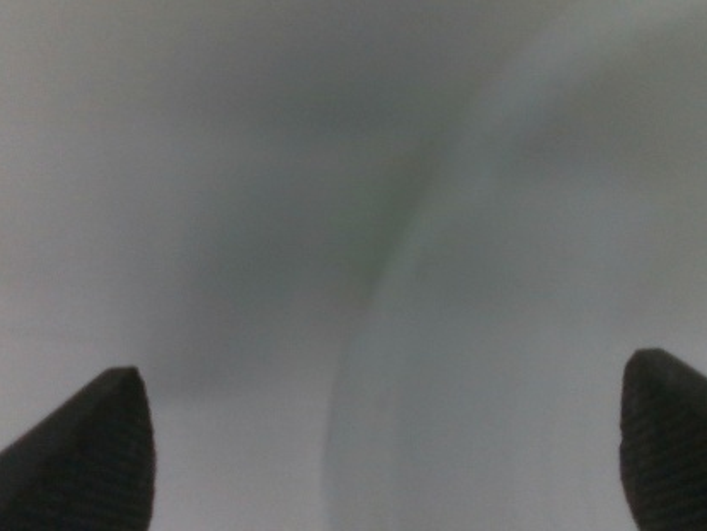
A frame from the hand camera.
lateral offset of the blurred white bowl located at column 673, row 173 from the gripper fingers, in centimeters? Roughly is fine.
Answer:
right 5
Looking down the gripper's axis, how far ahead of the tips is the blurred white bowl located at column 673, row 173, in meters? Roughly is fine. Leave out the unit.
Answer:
0.03
